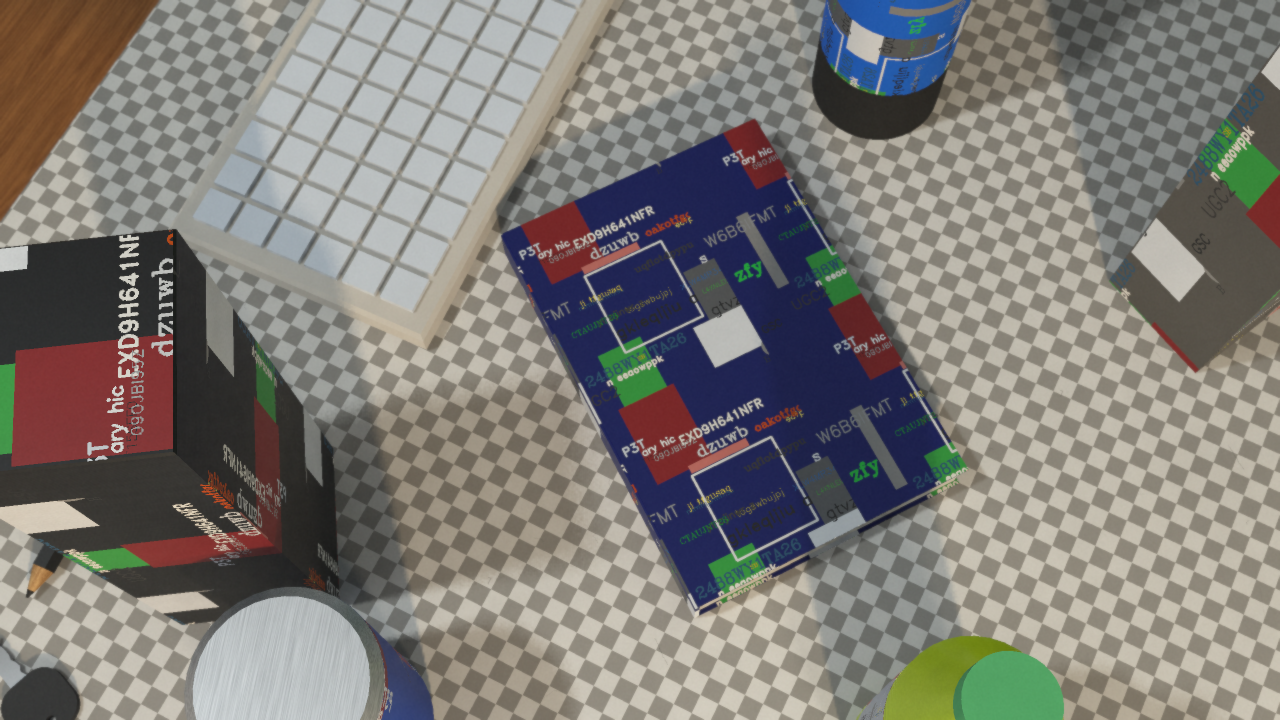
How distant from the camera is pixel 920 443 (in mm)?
609

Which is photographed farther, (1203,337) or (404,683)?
(1203,337)

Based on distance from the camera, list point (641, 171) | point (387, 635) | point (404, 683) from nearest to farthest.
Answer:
point (404, 683)
point (387, 635)
point (641, 171)

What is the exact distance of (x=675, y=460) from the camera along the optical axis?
608mm

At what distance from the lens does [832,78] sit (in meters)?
0.657

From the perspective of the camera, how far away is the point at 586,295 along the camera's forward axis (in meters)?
0.634

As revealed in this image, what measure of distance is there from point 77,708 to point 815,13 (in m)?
0.455

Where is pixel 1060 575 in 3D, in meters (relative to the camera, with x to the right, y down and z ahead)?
(0.176, 0.090, 0.610)

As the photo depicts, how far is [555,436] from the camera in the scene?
0.634 meters

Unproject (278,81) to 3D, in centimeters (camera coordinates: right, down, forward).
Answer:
(-16.8, -12.9, 67.9)

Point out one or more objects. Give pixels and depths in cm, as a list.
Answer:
- box (155,429): 40.5 cm

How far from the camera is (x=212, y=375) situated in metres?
0.449

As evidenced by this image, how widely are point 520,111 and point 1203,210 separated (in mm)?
298

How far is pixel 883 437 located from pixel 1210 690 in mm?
166

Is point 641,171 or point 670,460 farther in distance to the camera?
point 641,171

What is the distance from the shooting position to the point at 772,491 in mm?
603

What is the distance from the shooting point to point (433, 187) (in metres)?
0.659

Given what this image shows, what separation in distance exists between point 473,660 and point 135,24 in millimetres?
1151
